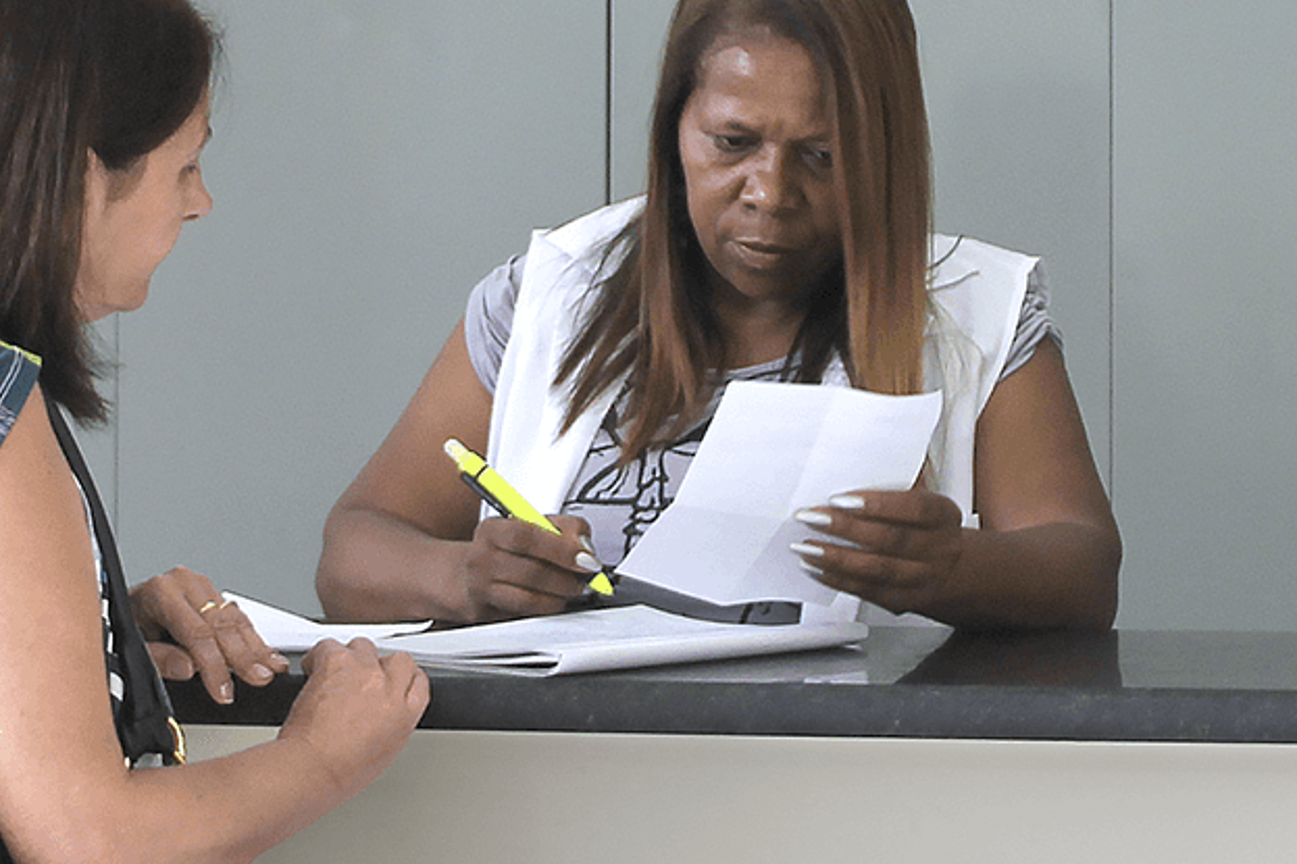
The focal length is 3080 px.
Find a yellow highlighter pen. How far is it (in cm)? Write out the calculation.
Position in the image: (506, 498)
Edges: (442, 444), (611, 590)
Size in the image = √((611 - 442)² + (590 - 444)²) = 223 px
Physical size ≈ 15.3 cm
Distance from the camera = focal length × physical size / size in the image = 3080 × 15.3 / 223 = 211.3 cm
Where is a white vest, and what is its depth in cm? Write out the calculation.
Position in the image: (577, 267)
Edges: (502, 369), (1010, 344)
Size in the image = √((1010 - 502)² + (369 - 344)²) = 509 px
Physical size ≈ 41.3 cm
Distance from the camera = focal length × physical size / size in the image = 3080 × 41.3 / 509 = 249.9 cm
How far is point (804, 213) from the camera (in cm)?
244.9
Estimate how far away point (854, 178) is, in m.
2.413
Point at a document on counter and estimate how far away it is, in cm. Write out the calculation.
Position in the image: (556, 640)
Edges: (261, 636), (860, 636)
Size in the image = 860 - 261 = 599 px
Physical size ≈ 37.6 cm
Distance from the camera = focal length × physical size / size in the image = 3080 × 37.6 / 599 = 193.3 cm
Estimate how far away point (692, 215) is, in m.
2.509
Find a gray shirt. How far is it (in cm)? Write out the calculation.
Position in the image: (660, 469)
Edges: (486, 388), (1056, 338)
Size in the image = √((1056 - 486)² + (388 - 338)²) = 572 px
Physical size ≈ 45.4 cm
Distance from the camera = focal length × physical size / size in the image = 3080 × 45.4 / 572 = 244.5 cm
